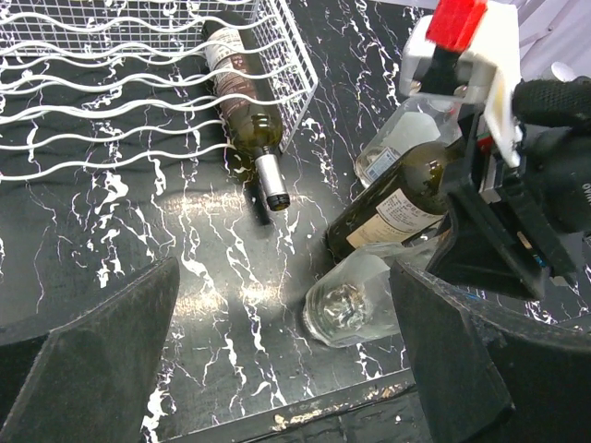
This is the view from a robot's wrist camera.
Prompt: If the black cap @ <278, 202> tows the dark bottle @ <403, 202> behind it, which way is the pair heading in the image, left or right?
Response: left

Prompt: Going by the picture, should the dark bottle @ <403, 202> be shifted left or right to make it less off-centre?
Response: left

